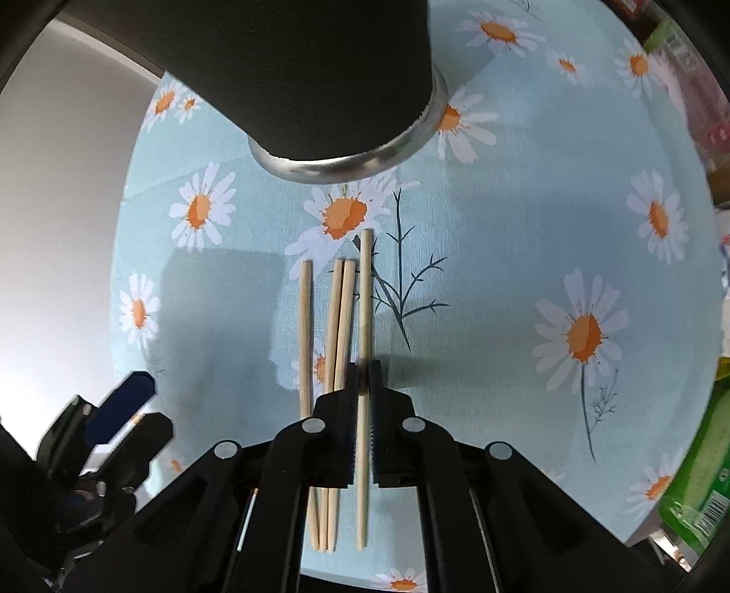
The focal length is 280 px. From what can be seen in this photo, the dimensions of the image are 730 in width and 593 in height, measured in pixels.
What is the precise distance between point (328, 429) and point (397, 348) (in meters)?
0.058

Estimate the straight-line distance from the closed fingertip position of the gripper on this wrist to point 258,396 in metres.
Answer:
0.062

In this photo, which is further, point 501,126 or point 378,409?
point 501,126

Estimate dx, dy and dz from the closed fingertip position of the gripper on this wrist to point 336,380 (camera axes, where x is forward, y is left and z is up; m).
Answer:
(0.001, 0.013, -0.001)

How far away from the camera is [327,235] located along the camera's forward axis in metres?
0.132

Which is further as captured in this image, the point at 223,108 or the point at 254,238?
the point at 254,238

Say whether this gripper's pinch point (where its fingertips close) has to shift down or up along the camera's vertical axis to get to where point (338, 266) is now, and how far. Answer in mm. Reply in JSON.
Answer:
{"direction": "up", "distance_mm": 53}

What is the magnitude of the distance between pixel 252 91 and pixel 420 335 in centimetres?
11.9

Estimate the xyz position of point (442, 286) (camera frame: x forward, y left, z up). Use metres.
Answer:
(0.121, -0.036, 0.007)

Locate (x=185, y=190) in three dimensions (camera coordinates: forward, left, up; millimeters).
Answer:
(154, 121, 77)

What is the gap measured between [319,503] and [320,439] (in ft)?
0.345

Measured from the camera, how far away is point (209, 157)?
0.150 m

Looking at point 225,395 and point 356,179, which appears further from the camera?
point 225,395

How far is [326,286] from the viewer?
5.22 inches

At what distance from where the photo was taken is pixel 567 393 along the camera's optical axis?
107 mm

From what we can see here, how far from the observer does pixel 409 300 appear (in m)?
0.124

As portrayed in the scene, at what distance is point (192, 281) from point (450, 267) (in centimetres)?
14.9

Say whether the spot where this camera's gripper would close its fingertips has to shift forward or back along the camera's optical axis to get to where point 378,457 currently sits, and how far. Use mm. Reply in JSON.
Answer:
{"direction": "back", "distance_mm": 58}

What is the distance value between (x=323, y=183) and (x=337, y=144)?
0.026 metres

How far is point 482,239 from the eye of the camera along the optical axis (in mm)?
116

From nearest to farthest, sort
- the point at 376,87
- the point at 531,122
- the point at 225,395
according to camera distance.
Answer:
the point at 376,87, the point at 531,122, the point at 225,395

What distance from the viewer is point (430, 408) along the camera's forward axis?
0.123m

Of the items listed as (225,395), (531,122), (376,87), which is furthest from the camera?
(225,395)

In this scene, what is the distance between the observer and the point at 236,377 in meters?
0.146

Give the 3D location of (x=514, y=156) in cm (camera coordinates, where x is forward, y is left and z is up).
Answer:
(11.0, -7.6, 7.2)

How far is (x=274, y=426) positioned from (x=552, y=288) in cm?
16.1

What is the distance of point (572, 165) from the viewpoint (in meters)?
0.102
